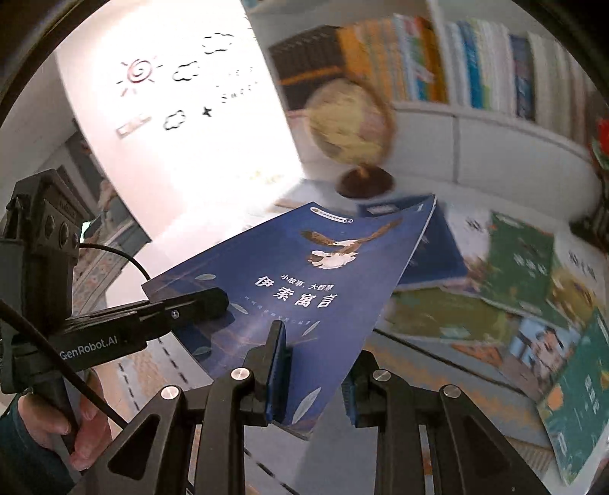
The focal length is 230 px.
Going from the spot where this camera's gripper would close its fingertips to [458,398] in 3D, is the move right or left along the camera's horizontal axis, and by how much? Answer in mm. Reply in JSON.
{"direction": "right", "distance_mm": 47}

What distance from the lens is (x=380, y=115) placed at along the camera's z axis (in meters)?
0.324

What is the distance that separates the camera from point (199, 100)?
1.217 meters

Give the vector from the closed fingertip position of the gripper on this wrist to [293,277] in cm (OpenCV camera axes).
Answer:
(-1.0, -3.1, 3.2)

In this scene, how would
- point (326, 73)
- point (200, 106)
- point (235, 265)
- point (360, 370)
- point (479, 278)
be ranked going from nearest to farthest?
1. point (360, 370)
2. point (235, 265)
3. point (479, 278)
4. point (326, 73)
5. point (200, 106)

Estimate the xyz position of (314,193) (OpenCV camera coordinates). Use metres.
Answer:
(0.019, -0.185, 0.553)

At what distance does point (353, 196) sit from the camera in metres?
0.490

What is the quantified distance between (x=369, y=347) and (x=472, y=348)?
13.4cm

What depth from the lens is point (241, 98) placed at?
1446 mm

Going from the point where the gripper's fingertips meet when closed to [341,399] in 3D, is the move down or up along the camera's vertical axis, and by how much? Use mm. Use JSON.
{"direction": "down", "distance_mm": 112}

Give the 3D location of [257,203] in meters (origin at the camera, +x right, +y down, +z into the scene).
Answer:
(-0.134, -0.176, 0.607)

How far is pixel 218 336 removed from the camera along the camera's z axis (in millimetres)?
131

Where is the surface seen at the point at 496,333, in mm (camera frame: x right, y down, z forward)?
(237, 81, 215)

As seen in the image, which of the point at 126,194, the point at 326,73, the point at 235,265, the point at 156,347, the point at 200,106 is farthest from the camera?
the point at 200,106

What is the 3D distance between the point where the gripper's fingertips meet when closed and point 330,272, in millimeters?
45

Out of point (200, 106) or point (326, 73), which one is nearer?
point (326, 73)

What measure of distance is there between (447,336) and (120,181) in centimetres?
170.0

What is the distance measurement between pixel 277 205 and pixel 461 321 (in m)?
0.477

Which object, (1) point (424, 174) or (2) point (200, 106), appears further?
(2) point (200, 106)

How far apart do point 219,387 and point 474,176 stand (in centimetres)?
57.8

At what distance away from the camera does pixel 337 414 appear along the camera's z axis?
0.741ft

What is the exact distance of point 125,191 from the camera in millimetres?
1111

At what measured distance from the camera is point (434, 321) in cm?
26.0

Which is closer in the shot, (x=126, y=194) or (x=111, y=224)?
(x=126, y=194)

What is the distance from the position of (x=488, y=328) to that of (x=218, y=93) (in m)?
1.965

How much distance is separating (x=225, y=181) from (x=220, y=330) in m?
0.839

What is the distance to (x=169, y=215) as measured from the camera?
142.9cm
